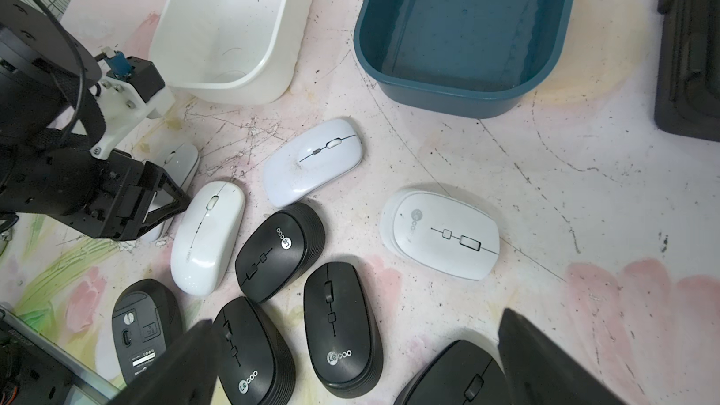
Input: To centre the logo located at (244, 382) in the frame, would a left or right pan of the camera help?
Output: Left.
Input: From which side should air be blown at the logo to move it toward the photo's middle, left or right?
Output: Left.
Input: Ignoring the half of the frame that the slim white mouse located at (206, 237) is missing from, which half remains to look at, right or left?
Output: Left.
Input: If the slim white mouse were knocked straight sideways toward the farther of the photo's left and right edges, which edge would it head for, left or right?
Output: Right.
